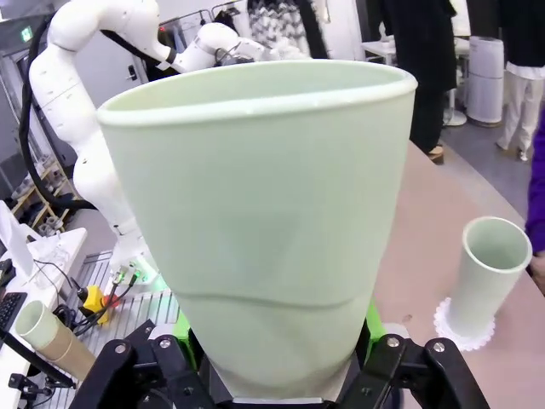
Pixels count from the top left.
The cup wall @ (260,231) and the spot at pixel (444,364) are 7 cm apart.
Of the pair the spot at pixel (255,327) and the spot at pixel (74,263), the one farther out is the spot at pixel (74,263).
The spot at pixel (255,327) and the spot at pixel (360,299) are 3 cm apart.
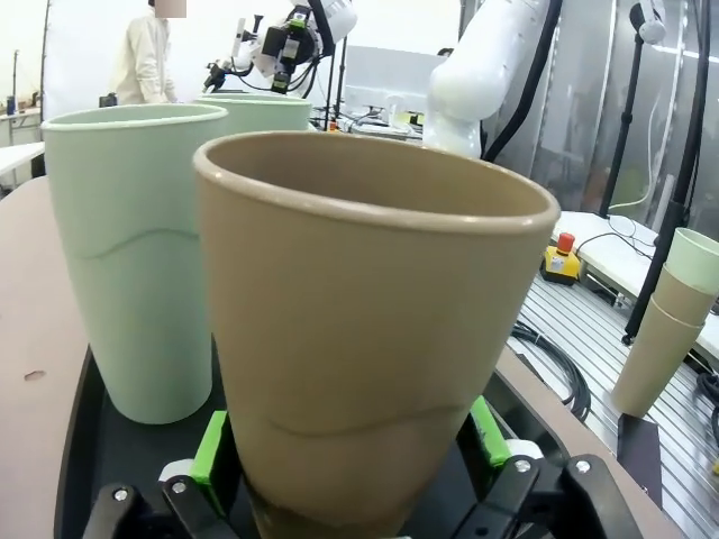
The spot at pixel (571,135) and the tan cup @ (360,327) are 331 cm apart.
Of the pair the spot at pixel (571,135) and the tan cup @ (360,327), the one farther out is the spot at pixel (571,135).
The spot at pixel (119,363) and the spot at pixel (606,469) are 19 cm apart.
